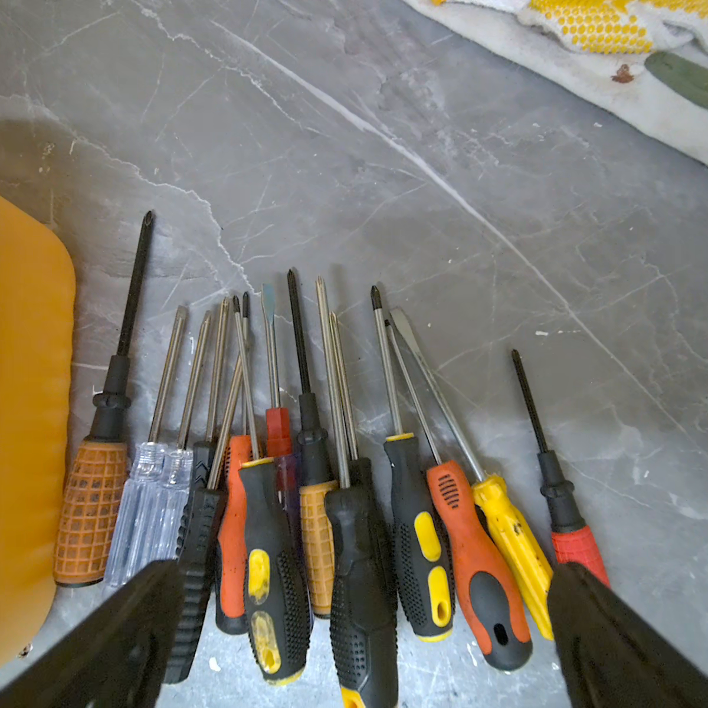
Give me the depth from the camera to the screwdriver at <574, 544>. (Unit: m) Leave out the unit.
0.182

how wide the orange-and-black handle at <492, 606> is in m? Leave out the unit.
0.023

